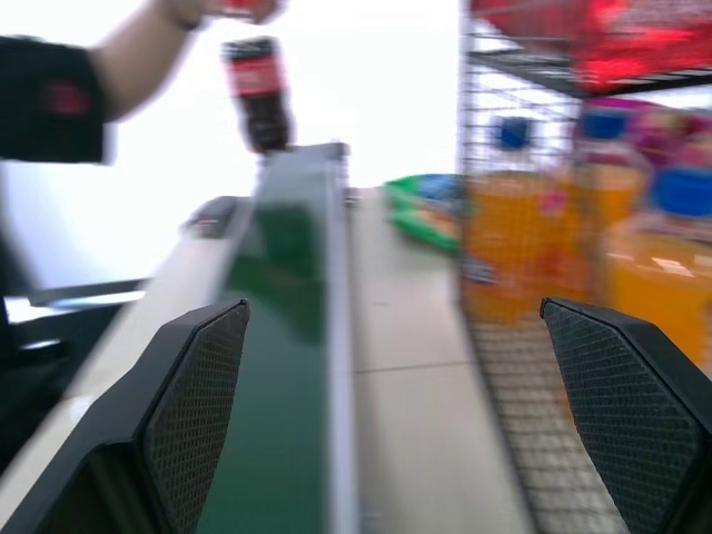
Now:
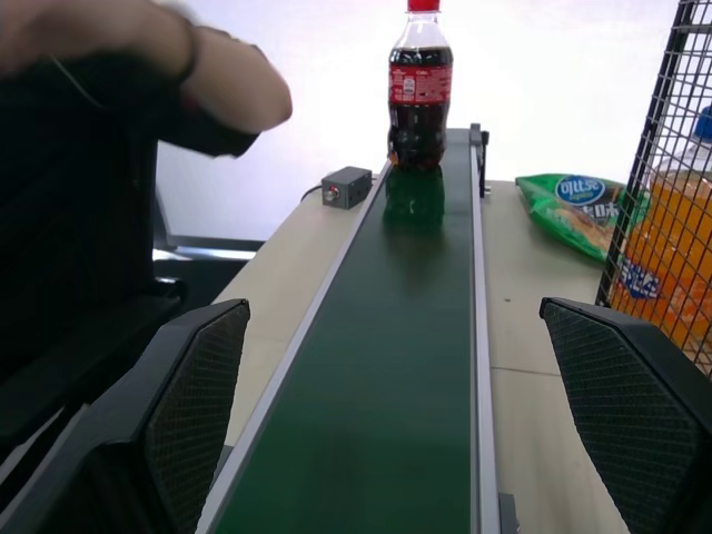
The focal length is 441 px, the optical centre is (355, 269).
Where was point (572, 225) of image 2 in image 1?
[429, 222]
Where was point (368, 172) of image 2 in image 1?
[241, 197]
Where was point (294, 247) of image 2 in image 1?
[173, 286]
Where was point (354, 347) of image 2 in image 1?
hidden
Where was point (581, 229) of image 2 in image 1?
[439, 225]
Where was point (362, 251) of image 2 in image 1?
[229, 287]
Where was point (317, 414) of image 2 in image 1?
hidden
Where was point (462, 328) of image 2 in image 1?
[324, 348]
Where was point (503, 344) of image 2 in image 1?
[379, 347]
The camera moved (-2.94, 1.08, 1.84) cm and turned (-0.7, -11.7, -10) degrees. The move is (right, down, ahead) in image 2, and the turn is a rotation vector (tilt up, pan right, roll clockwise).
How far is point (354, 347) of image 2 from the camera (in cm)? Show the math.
Match in image 1: hidden, so can't triangulate
Depth ≈ 21.4 cm
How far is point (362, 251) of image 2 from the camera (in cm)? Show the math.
Match in image 1: (229, 287)
Lens distortion: small
Without the rotation = (229, 287) rotated by (0.7, 11.7, 10) degrees = (321, 267)
Parallax in x = 321 − 362 = -41 px
Pixels from centre = 321 − 355 = -34 px
Depth = (focal length × move right − pixels from centre × move ahead) ÷ parallax = (441 × (-2.94) − (-34) × 1.84) ÷ (-41) = (-1296.54 − (-62.56)) ÷ (-41) = -1233.98 ÷ (-41) = 30.1 cm
